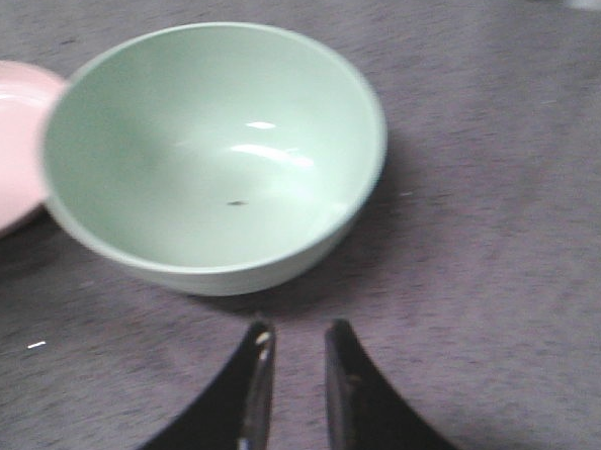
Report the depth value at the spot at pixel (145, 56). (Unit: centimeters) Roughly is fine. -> 34 centimeters
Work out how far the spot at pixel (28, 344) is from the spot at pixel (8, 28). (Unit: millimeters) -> 346 millimeters
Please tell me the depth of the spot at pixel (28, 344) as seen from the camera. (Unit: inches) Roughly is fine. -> 12 inches
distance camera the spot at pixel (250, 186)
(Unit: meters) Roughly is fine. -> 0.37 meters
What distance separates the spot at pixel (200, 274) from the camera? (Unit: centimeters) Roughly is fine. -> 23 centimeters
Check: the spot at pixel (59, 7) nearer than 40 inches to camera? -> yep
